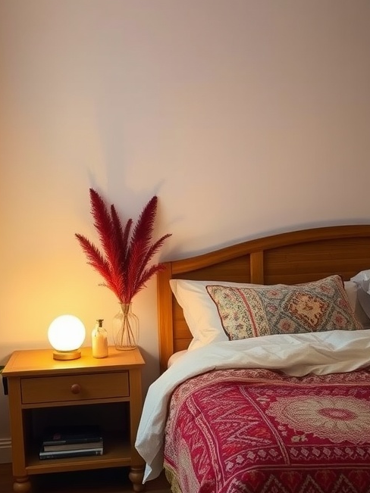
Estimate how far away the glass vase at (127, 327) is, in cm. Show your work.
Edge pixels: (126, 304), (125, 351)
Real size ≈ 22.2 cm
Size in pixels = √((126 - 125)² + (351 - 304)²) = 47 px
Focal length ≈ 630 px
Distance = focal length · real size / size in pixels = 630 · 22.2 / 47 = 297.6 cm
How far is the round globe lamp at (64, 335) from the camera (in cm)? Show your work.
Edge pixels: (66, 314), (66, 361)
Real size ≈ 20.4 cm
Size in pixels = 361 - 314 = 47 px
Distance = focal length · real size / size in pixels = 630 · 20.4 / 47 = 273.4 cm
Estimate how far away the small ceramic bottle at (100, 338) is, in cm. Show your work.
Edge pixels: (99, 319), (100, 358)
Real size ≈ 17.6 cm
Size in pixels = √((100 - 99)² + (358 - 319)²) = 39 px
Distance = focal length · real size / size in pixels = 630 · 17.6 / 39 = 284.3 cm
